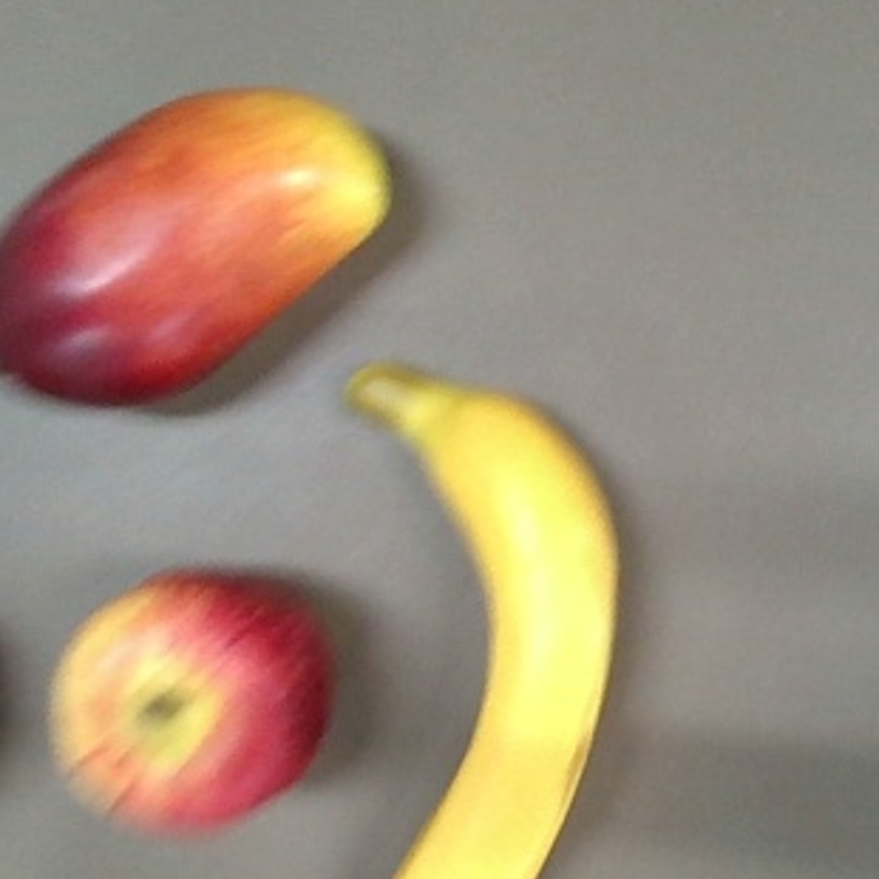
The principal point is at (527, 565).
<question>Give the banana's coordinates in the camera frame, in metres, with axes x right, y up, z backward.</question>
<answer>(-0.001, 0.018, -0.299)</answer>
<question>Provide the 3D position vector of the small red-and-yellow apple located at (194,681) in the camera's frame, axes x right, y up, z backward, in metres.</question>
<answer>(-0.086, -0.030, -0.282)</answer>
